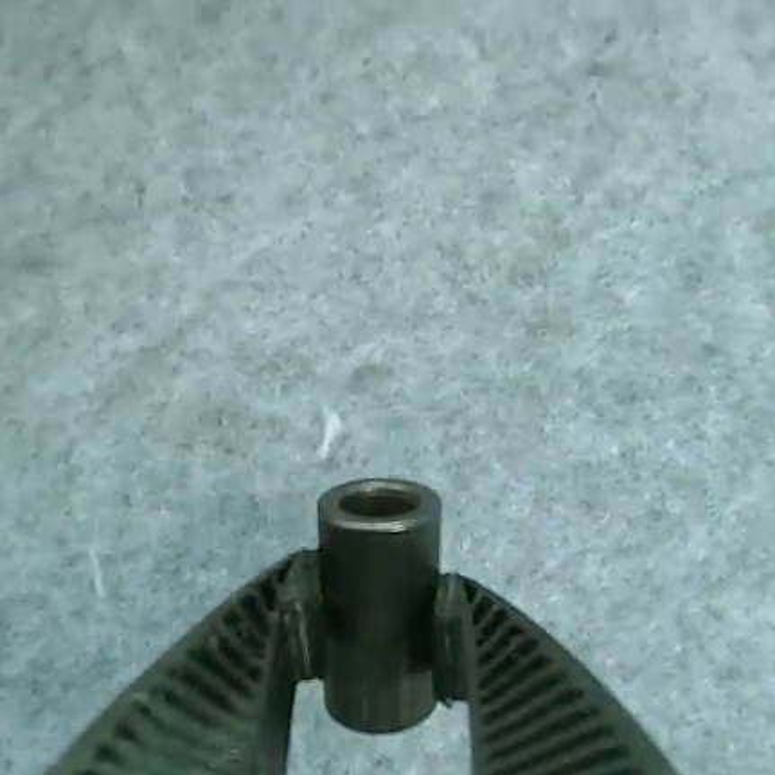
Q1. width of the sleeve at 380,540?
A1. around 1.6 cm

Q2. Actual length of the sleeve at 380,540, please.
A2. around 3.8 cm

